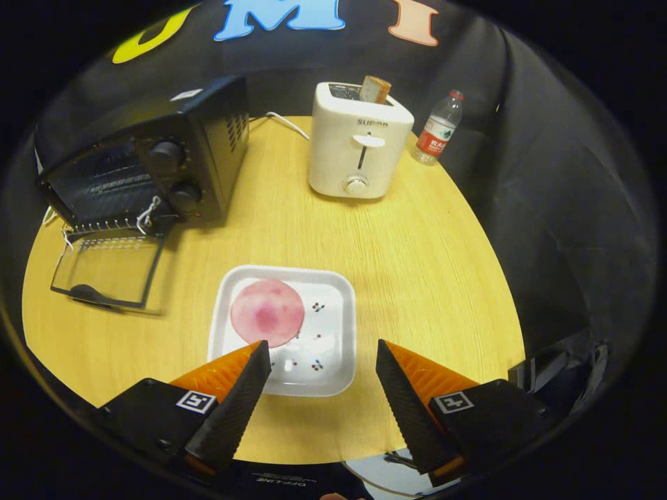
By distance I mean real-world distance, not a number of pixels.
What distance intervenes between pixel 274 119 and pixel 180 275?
21.73 inches

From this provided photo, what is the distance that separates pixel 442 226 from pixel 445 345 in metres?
0.221

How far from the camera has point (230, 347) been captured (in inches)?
7.42

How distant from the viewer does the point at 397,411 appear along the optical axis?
0.080m

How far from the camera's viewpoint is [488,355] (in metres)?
0.198

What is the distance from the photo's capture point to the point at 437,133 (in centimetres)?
39.7

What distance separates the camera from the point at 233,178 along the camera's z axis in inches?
11.74

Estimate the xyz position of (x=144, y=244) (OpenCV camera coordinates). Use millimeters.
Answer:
(-283, -12, 244)

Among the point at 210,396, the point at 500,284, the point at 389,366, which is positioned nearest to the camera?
the point at 210,396

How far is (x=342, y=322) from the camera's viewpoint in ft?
0.725

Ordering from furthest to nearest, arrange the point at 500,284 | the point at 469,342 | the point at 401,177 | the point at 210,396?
1. the point at 401,177
2. the point at 500,284
3. the point at 469,342
4. the point at 210,396

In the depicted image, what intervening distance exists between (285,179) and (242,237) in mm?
148

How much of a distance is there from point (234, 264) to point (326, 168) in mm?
189

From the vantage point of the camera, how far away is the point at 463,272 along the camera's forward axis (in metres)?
0.280

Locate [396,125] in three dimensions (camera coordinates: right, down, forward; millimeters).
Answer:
(76, -172, 221)

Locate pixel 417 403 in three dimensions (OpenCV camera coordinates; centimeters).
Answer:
(3.6, 7.3, 6.7)

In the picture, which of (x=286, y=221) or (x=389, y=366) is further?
(x=286, y=221)

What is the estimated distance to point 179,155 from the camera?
16.1cm

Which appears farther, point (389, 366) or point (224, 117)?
point (224, 117)

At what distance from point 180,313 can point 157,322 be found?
0.125ft

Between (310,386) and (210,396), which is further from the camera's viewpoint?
(310,386)

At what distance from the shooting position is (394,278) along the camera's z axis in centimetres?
26.3

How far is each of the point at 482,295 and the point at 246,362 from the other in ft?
0.986
